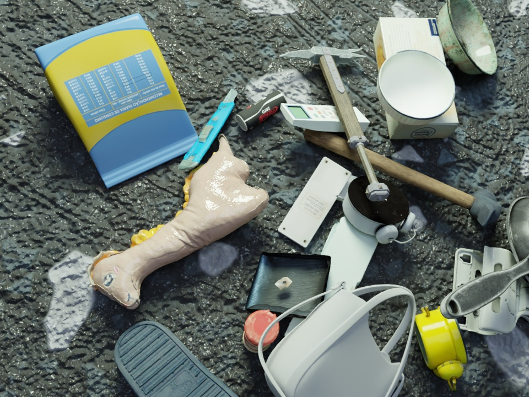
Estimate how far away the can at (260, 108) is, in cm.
80.1
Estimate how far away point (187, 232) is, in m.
0.68
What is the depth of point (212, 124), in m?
0.77
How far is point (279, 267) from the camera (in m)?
0.68
